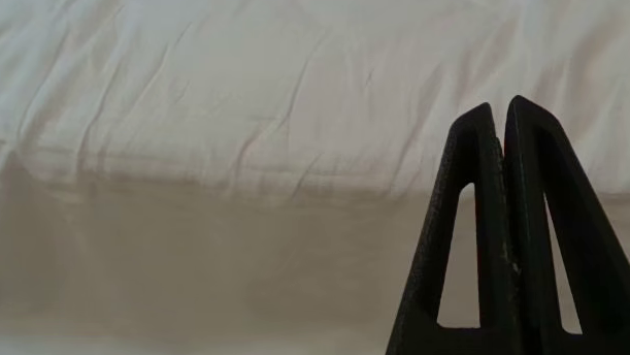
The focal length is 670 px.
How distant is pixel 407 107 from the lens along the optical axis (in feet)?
1.36

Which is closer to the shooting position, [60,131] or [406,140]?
[406,140]

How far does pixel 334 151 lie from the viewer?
0.42 meters

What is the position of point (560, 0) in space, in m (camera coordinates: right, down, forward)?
(0.176, -0.128, 0.454)

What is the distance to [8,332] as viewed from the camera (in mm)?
634

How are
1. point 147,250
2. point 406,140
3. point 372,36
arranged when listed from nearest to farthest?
point 406,140
point 372,36
point 147,250

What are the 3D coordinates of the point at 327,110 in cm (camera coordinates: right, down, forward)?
(0.9, -4.3, 42.9)

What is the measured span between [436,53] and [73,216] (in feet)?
0.90

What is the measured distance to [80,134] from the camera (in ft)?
1.54

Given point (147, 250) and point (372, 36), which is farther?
point (147, 250)

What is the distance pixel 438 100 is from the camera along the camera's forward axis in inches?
16.26

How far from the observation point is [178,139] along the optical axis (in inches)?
17.64

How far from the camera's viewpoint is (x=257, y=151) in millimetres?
432

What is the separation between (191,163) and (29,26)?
18.4 cm

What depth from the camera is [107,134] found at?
463 millimetres

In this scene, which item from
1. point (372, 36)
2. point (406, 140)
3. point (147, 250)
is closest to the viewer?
point (406, 140)

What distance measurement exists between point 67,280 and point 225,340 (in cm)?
12.9

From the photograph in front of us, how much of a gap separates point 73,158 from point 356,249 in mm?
193

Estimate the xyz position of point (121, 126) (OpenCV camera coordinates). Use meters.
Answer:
(-0.122, -0.034, 0.462)

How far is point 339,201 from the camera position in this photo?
1.388ft

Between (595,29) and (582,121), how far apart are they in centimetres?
8.0

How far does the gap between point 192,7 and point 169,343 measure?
271 mm

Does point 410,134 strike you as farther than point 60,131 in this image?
No
